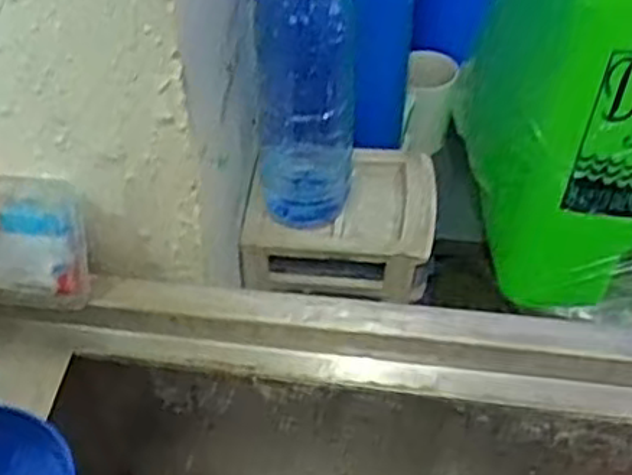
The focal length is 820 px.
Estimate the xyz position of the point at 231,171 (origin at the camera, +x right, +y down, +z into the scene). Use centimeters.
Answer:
(-7.1, -5.4, 67.9)

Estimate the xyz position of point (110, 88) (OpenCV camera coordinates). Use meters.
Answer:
(-0.119, -0.085, 0.471)

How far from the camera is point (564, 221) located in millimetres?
767

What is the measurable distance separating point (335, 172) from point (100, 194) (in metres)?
0.255

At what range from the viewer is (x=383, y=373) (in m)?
0.531

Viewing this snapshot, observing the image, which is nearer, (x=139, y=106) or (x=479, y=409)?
(x=139, y=106)

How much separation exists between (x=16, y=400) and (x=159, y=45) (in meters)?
0.298

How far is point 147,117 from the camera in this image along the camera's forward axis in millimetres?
484

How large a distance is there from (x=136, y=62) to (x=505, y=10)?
0.424 metres

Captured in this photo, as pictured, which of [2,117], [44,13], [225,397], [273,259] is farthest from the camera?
[273,259]

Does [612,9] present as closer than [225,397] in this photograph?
No

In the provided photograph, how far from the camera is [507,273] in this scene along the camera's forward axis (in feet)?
2.699

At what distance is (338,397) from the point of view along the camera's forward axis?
21.13 inches

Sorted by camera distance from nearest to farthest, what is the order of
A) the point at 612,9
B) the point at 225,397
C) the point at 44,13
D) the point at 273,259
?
1. the point at 44,13
2. the point at 225,397
3. the point at 612,9
4. the point at 273,259

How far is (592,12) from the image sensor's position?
645mm

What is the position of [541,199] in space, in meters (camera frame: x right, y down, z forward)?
(0.199, -0.031, 0.763)

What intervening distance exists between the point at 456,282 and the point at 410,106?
9.53 inches

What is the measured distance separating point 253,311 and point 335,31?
22.0cm

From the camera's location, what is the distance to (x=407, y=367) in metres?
0.531

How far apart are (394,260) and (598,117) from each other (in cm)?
19.4

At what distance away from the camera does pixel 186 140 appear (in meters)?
0.492

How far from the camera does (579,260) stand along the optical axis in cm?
80.1

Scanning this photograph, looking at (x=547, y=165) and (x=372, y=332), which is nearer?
(x=372, y=332)
